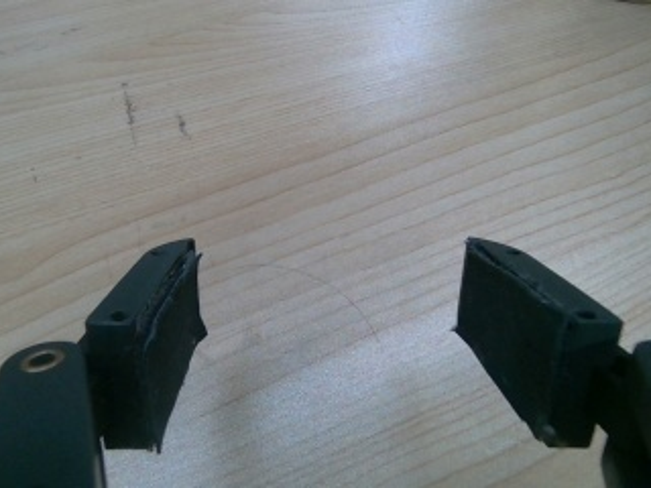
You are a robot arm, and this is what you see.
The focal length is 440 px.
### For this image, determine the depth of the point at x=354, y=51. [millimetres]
213 mm

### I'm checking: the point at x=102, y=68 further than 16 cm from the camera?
Yes

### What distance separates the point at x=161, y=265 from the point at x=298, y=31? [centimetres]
18 cm

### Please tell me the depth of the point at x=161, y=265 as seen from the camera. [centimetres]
8 cm

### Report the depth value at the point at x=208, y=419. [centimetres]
13 cm

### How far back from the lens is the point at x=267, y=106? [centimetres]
19 cm

